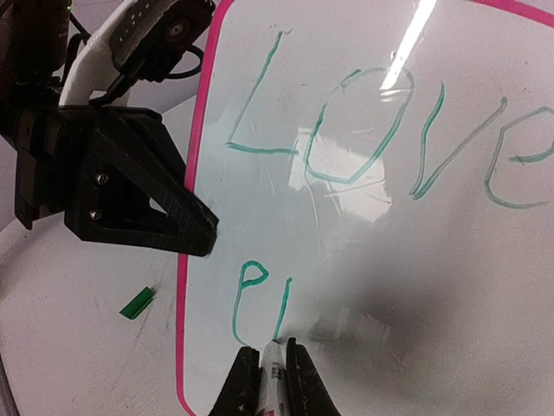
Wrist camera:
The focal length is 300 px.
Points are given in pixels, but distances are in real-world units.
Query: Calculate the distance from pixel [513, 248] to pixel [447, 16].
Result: 3.4 in
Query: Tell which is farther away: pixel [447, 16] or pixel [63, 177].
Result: Pixel [63, 177]
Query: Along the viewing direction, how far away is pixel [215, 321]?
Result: 5.8 in
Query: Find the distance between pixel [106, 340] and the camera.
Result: 10.1 in
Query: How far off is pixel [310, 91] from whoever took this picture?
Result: 4.2 in
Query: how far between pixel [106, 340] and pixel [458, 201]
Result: 12.5 in
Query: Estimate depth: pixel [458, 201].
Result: 3.5 in
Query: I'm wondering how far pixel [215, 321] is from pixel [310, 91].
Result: 4.7 in
